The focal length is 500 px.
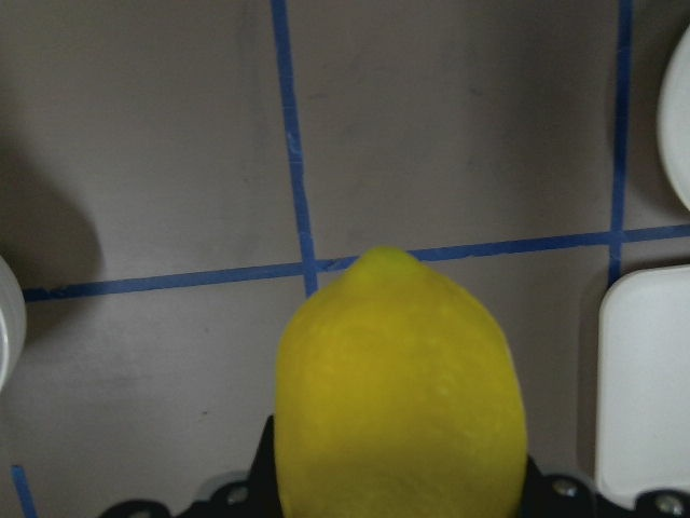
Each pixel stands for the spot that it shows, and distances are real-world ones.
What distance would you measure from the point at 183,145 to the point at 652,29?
0.33 m

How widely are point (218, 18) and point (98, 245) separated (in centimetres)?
17.5

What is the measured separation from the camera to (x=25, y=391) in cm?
37.4

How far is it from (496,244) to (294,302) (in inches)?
6.22

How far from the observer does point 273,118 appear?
339 millimetres

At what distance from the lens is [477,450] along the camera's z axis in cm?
10.4

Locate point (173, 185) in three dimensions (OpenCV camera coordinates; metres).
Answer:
(-0.123, -0.049, 0.345)

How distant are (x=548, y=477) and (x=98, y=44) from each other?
345 mm

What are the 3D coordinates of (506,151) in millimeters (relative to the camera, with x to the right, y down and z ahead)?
(111, -75, 358)

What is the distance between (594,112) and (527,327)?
168 mm

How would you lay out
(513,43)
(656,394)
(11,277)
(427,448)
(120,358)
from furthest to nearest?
(656,394) > (120,358) > (513,43) > (11,277) > (427,448)

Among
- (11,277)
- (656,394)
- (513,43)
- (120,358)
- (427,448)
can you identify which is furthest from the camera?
(656,394)

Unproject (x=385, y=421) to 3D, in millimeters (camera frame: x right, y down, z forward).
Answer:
(7, 34, 103)

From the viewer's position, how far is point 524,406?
41.3cm

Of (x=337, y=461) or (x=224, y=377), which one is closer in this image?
(x=337, y=461)

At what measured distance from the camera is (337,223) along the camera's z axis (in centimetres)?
36.2

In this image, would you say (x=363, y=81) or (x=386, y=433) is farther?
(x=363, y=81)

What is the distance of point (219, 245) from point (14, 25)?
0.614ft

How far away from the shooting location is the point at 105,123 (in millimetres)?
331

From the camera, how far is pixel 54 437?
15.19 inches

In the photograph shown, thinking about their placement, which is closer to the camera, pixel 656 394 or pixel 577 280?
pixel 577 280

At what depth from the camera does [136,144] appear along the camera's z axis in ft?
1.10

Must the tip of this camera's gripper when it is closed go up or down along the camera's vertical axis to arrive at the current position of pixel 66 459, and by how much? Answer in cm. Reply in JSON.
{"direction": "down", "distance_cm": 10.1}

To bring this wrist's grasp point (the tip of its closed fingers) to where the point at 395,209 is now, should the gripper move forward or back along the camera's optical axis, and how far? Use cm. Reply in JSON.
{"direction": "forward", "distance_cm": 20.3}

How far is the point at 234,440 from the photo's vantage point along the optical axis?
1.311ft

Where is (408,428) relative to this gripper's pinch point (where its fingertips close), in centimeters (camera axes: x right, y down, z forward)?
(0.1, -2.4, -5.7)

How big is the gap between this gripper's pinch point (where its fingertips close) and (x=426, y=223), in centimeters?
22.8
